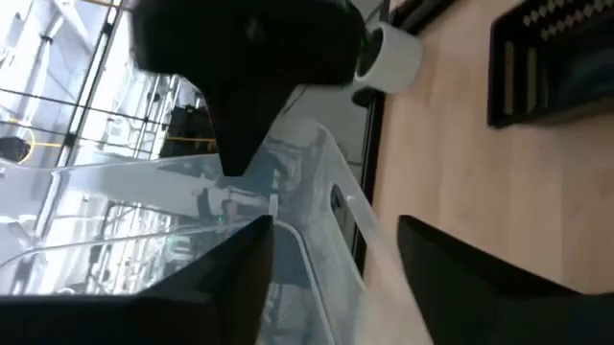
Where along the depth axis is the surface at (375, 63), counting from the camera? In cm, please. Roughly 49.3 cm.
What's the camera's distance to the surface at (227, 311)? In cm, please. It's about 6.0 cm away.
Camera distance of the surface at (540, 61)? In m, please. Somewhere near 0.298 m.
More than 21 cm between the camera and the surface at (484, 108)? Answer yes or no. Yes.
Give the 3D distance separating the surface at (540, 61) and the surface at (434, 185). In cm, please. 17.7 cm
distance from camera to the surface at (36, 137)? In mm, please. Estimated at 3135 mm.
